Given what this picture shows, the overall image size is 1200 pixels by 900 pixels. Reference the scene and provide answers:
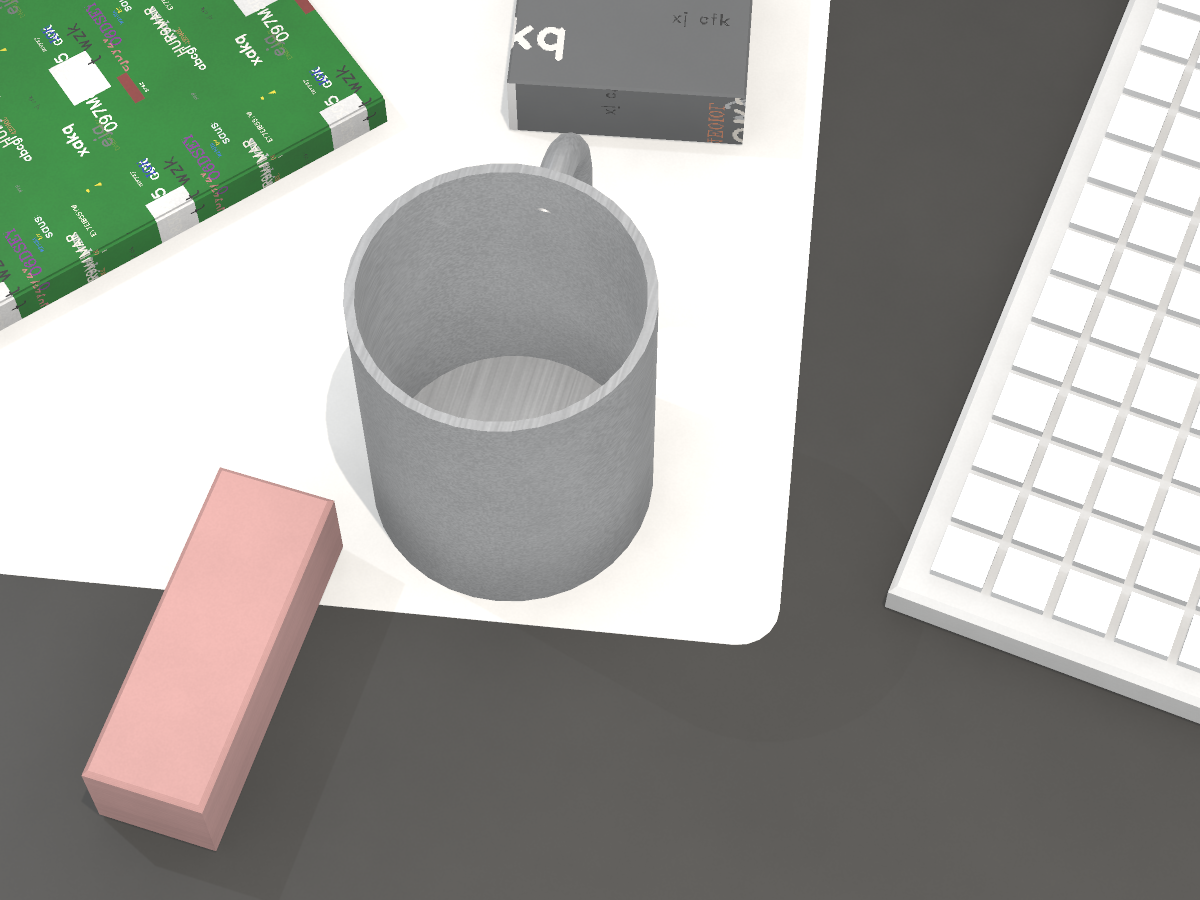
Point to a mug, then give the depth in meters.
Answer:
(507, 344), 0.829 meters

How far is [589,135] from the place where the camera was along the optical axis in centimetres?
88.1

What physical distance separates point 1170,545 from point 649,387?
0.168 metres

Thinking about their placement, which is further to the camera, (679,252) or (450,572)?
(679,252)

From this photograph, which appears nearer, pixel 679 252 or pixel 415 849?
pixel 415 849

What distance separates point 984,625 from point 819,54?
0.726ft

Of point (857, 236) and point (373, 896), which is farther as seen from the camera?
point (857, 236)

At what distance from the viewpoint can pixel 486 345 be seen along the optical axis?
82.8cm

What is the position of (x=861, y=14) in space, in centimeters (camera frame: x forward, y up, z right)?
(90.5, 14.8, 8.9)

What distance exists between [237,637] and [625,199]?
0.681 ft

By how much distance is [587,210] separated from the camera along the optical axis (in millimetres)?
750

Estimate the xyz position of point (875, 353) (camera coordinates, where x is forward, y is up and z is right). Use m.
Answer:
(0.841, 0.031, 0.087)

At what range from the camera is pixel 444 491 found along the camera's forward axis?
0.744m

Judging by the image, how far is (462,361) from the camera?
2.729 ft

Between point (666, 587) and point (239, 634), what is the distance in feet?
0.429

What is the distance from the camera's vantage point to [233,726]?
745 millimetres

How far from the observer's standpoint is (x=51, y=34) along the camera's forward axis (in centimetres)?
88.5

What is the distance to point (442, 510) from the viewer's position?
0.755 metres
